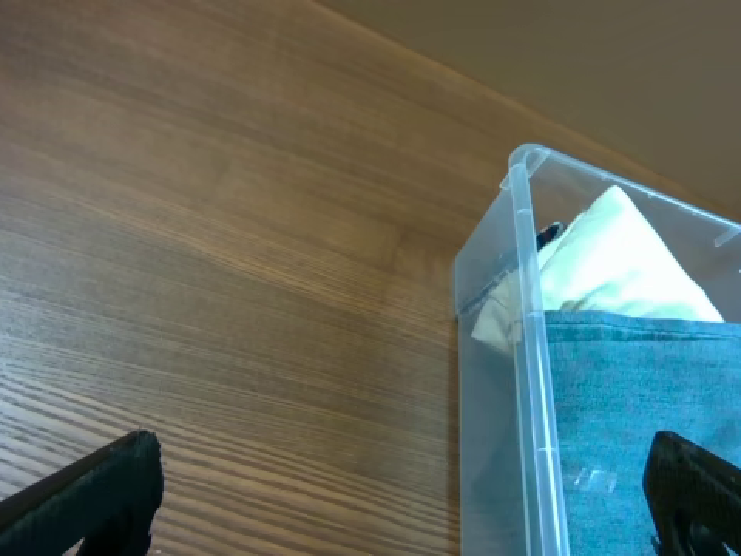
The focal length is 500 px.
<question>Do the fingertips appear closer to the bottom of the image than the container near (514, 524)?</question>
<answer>no</answer>
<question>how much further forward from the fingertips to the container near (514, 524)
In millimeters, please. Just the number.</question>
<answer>130</answer>
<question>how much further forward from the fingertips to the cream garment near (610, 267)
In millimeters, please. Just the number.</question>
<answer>248</answer>
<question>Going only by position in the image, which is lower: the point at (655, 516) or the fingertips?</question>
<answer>the point at (655, 516)</answer>
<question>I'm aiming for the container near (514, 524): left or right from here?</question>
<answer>right</answer>
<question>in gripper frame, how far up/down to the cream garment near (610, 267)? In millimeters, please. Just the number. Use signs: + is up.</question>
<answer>-75</answer>
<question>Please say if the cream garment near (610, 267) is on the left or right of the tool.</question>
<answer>right</answer>
